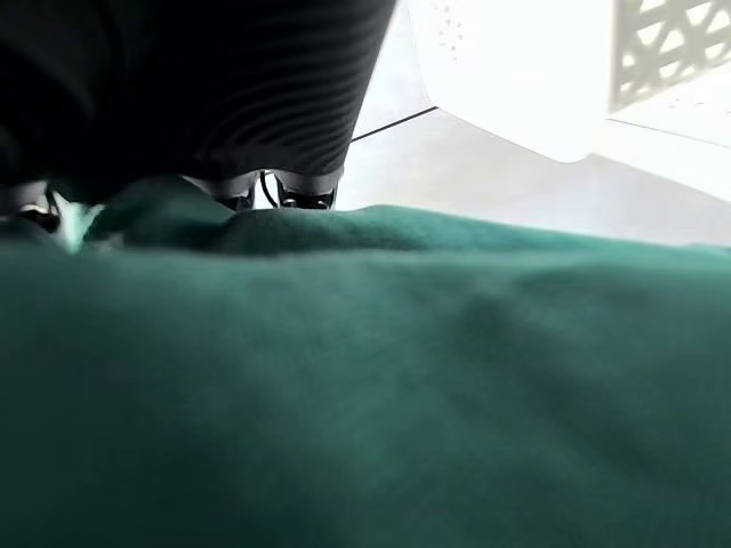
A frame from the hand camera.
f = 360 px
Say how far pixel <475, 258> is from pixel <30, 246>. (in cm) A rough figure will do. Around 8 cm
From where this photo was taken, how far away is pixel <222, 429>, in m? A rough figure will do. Around 0.04 m
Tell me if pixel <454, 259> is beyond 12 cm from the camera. No
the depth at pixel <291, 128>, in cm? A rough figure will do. Around 8 cm
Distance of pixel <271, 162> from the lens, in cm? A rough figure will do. Around 9 cm
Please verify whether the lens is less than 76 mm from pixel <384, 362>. Yes
